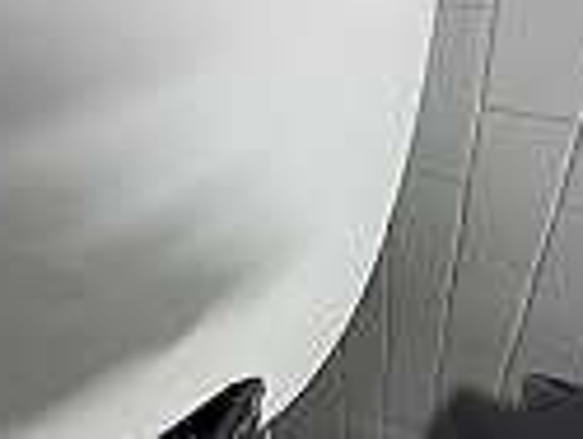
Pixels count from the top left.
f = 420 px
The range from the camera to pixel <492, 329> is 17.8 inches.
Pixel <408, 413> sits 24.8 inches from the camera.
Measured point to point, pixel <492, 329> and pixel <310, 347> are 11.2 inches apart.
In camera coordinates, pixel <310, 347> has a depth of 10.6 inches.
